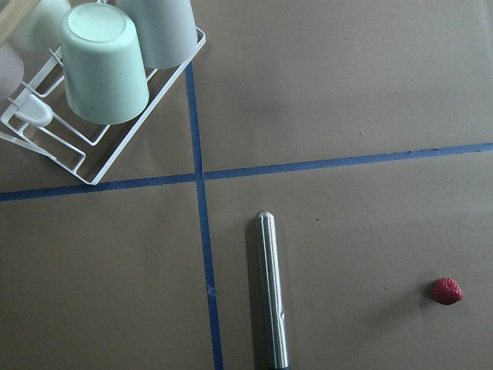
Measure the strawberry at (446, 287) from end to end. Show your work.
Real size ≈ 3.0 cm
Endpoints: (446, 277), (446, 304)
Size in the image = 304 − 277 = 27 px
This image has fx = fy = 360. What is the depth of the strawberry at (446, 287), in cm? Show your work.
Depth = focal length × real size / size in the image = 360 × 3.0 / 27 = 40.0 cm
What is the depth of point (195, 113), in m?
0.435
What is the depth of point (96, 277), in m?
0.407
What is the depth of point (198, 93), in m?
0.438
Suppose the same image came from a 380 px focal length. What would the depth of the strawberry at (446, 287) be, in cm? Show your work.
Depth = focal length × real size / size in the image = 380 × 3.0 / 27 = 42.2 cm
